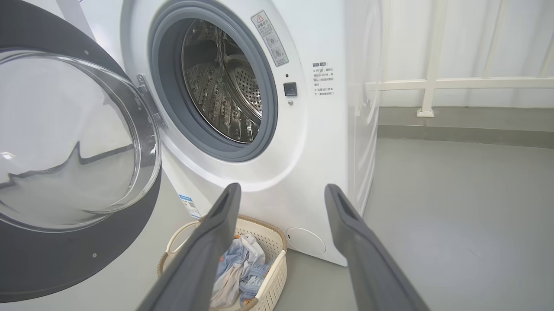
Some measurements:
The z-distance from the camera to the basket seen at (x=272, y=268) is 43 cm.
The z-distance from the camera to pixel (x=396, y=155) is 94 cm.
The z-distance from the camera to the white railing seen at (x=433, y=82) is 96 cm.
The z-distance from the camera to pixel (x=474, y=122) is 91 cm.
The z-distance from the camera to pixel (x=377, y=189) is 79 cm.
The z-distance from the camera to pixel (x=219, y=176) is 59 cm.
